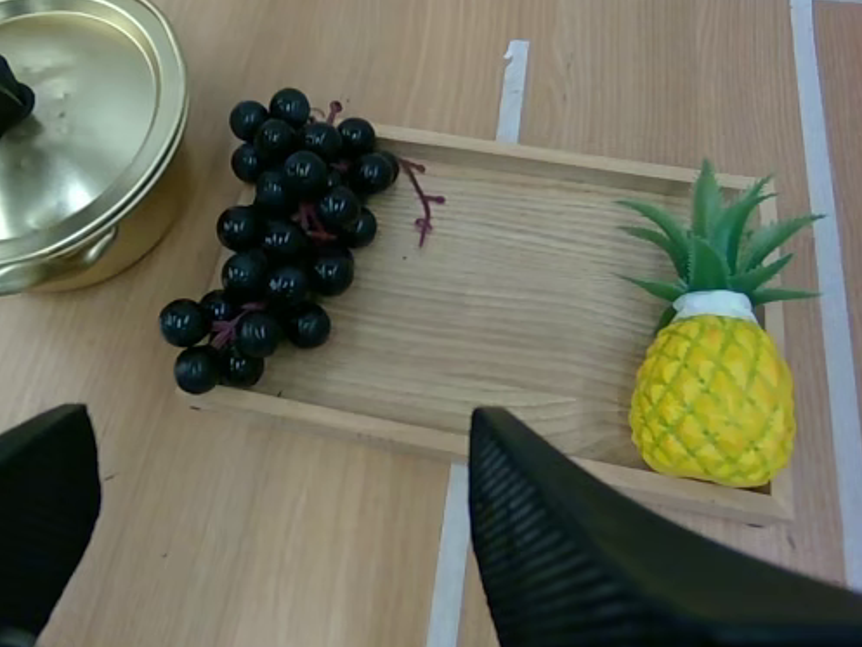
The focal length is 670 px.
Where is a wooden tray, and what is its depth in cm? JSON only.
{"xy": [510, 314], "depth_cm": 32.5}
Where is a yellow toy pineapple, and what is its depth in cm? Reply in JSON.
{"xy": [710, 418], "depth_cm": 24.4}
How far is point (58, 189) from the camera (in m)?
0.30
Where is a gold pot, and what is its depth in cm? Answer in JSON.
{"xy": [51, 207], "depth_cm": 29.4}
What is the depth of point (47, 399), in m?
0.33
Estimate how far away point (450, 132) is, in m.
0.38
